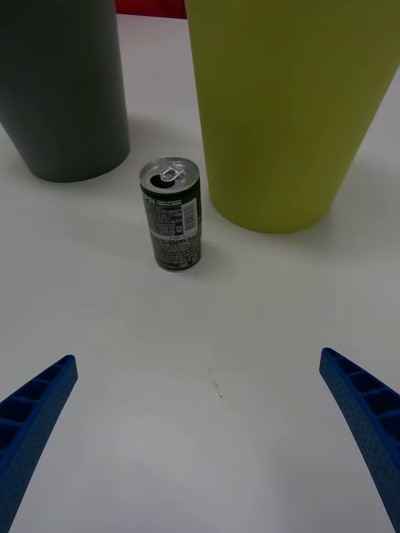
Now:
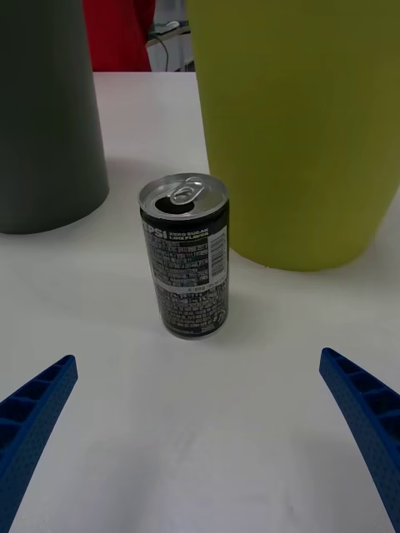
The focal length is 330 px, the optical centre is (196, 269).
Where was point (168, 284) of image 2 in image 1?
[157, 232]
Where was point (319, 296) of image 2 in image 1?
[271, 252]
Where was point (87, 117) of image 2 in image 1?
[114, 91]
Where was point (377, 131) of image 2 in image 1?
[311, 139]
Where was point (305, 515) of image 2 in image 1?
[217, 374]
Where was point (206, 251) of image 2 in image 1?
[180, 214]
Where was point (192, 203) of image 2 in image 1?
[174, 181]
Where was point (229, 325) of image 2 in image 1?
[201, 265]
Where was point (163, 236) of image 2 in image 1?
[153, 202]
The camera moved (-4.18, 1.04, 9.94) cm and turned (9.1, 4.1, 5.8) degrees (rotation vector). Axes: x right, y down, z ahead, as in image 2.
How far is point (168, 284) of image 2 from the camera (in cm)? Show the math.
Same point in image 1: (157, 232)
Lens distortion: small
Without the rotation = (157, 232) rotated by (-9.1, -4.1, -5.8) degrees = (132, 290)
Shift in x = 132 - 168 = -36 px
Pixels from centre = 132 - 196 = -64 px
Depth = (focal length × move right - pixels from centre × move ahead) / shift = (330 × (-4.18) - (-64) × 9.94) / (-36) = (-1379.4 - (-636.16)) / (-36) = -743.24 / (-36) = 20.6 cm
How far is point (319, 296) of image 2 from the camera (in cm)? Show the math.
Same point in image 1: (271, 252)
Lens distortion: small
Without the rotation = (271, 252) rotated by (-9.1, -4.1, -5.8) degrees = (247, 298)
Shift in x = 247 - 319 = -72 px
Pixels from centre = 247 - 196 = 51 px
Depth = (focal length × move right - pixels from centre × move ahead) / shift = (330 × (-4.18) - 51 × 9.94) / (-72) = (-1379.4 - 506.94) / (-72) = -1886.34 / (-72) = 26.2 cm
